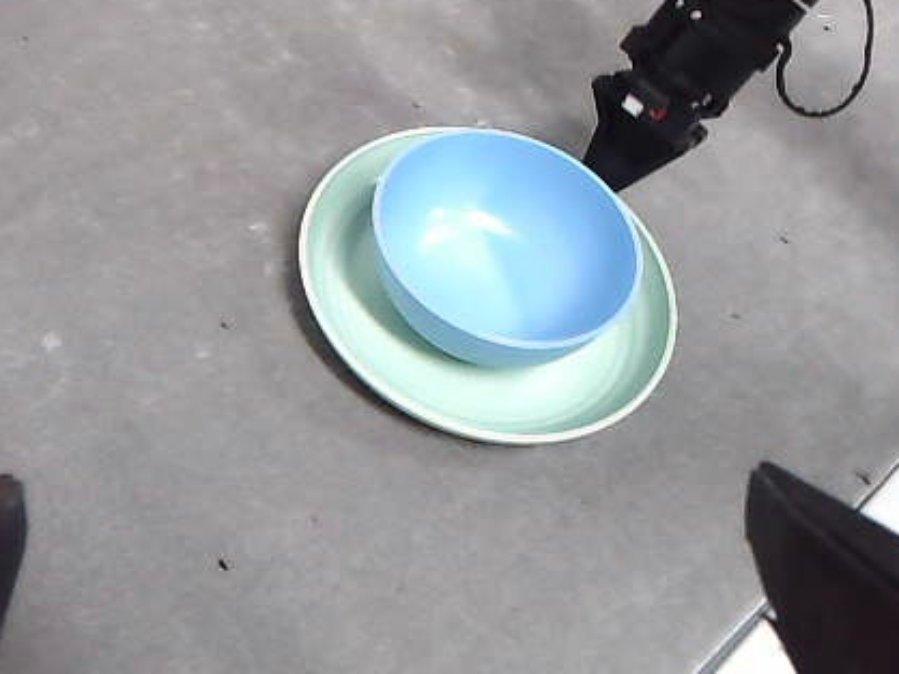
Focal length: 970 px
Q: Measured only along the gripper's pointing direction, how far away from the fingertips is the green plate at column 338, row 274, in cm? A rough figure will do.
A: roughly 36 cm
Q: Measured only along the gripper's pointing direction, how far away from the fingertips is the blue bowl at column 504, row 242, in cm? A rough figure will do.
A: roughly 40 cm
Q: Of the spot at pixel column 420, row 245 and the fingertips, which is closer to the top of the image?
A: the spot at pixel column 420, row 245
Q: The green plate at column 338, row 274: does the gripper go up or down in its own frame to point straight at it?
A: down
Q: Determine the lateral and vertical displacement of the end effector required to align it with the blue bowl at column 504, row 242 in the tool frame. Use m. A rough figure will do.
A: 0.06 m to the right / 0.11 m down
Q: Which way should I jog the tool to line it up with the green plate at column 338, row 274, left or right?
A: left
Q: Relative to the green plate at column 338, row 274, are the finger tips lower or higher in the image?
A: lower
